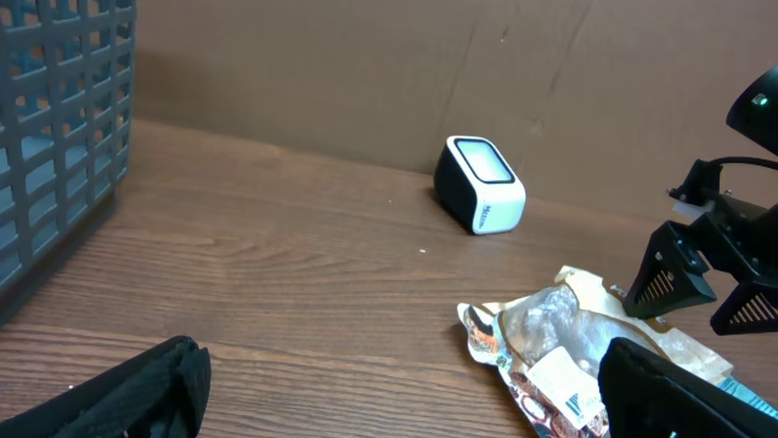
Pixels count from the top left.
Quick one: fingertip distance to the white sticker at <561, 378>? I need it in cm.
24.6
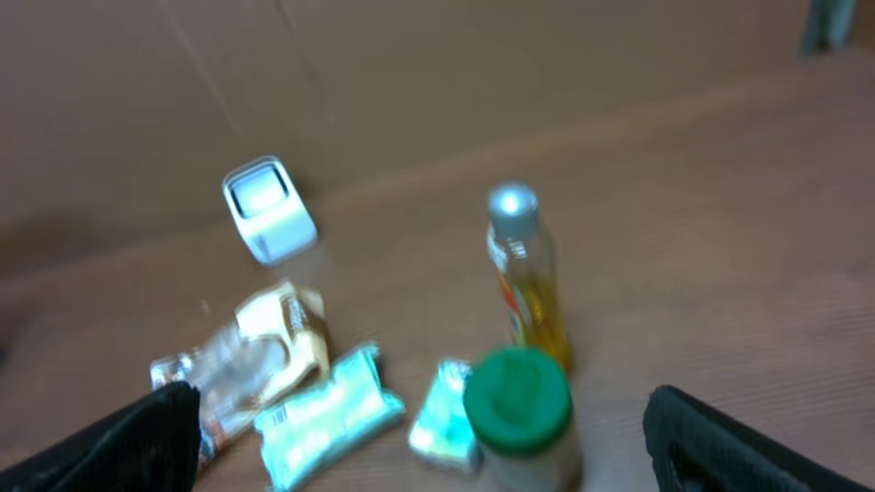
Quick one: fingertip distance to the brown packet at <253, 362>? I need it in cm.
37.4
